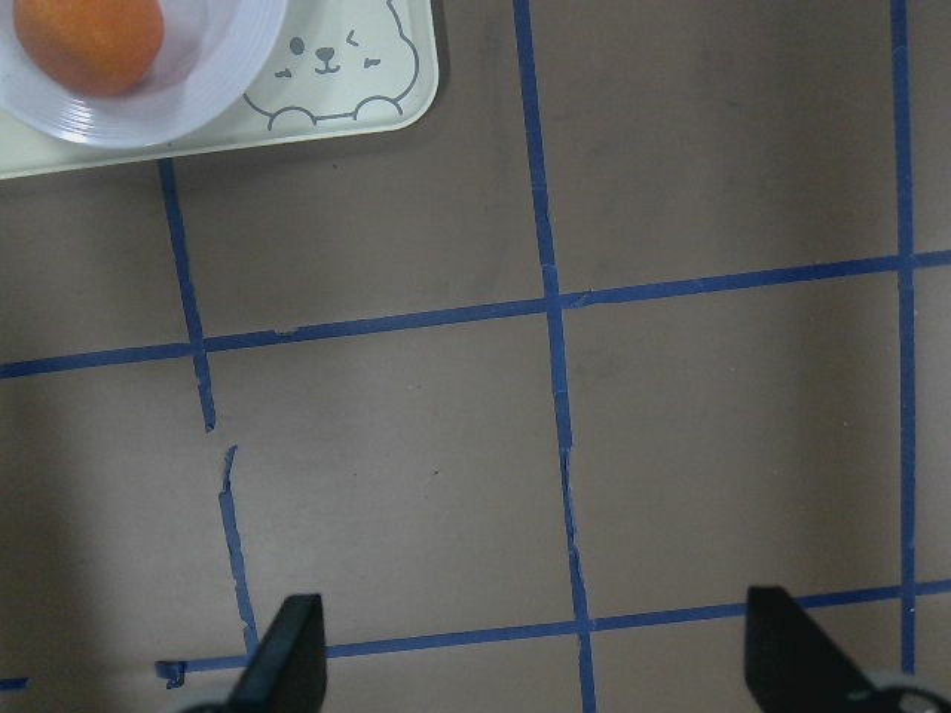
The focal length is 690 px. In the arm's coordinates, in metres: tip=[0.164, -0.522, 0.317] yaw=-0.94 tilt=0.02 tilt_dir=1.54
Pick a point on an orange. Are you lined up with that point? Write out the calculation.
Orange: at (88, 36)
Spot straight below the gripper: (503, 393)
Error right in the picture ≈ -0.230 m
Error up in the picture ≈ 0.219 m
Picture right, in the arm's axes = (cos(yaw), sin(yaw)) = (cos(-0.94), sin(-0.94)) = (0.590, -0.808)
Picture up, in the arm's axes = (-sin(yaw), cos(yaw)) = (0.808, 0.590)
Move = error right · picture right + error up · picture up = -0.230 · (0.590, -0.808) + 0.219 · (0.808, 0.590) = (0.041, 0.315) m
Target = tip + move = (0.164, -0.522) + (0.041, 0.315) = (0.205, -0.207) m
Distance to move = √(0.041² + 0.315²) = 0.318 m
Lined up (within 0.02 m)? 0.318 ≥ 0.02, so no
